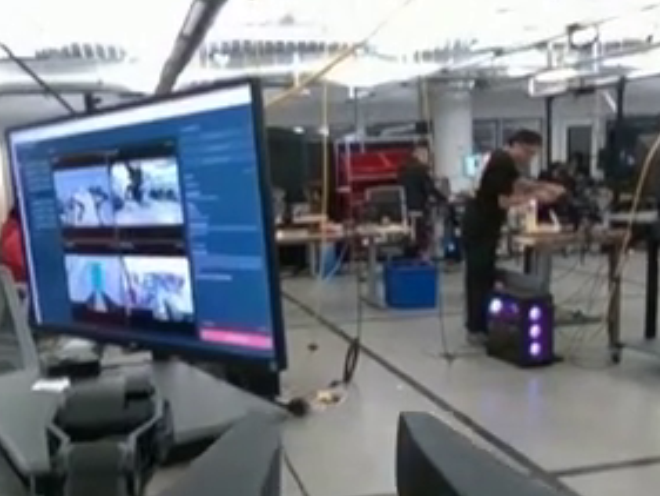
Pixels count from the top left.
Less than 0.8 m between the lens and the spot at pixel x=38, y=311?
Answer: No.
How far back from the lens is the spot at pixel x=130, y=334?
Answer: 1.33 m.
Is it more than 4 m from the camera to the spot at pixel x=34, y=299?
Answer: No.
